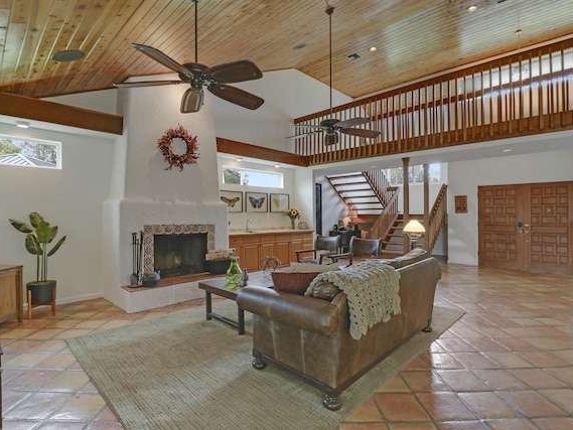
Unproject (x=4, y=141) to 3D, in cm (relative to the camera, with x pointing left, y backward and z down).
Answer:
(380, -408, -99)

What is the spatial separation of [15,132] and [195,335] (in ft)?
12.1

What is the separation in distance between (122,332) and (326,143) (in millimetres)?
3748

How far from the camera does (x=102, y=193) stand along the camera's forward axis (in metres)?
4.84

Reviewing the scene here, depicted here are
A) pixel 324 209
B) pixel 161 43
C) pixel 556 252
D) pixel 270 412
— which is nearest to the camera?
pixel 270 412

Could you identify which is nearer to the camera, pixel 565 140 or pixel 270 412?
pixel 270 412

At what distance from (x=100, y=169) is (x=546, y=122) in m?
6.90

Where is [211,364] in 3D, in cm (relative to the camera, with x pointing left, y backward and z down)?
(65, -267, 130)

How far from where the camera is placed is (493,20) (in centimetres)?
542

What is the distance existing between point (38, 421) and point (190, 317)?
201 centimetres

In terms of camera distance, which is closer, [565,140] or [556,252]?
[565,140]

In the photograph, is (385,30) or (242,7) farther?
(385,30)

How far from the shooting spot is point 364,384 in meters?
2.36

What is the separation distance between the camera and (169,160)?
476 cm

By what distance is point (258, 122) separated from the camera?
302 inches

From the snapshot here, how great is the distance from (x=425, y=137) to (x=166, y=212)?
4.88m

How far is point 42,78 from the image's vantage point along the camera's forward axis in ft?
11.9

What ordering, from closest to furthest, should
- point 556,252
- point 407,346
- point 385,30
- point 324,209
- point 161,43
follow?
point 407,346 < point 161,43 < point 385,30 < point 556,252 < point 324,209

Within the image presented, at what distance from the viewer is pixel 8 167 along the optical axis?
403 cm

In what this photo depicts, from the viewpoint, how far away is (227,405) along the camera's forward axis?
2.08 meters

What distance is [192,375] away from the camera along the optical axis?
2476 mm

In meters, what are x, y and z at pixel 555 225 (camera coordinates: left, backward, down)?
(-5.69, -6.64, 0.21)

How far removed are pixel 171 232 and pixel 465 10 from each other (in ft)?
19.3
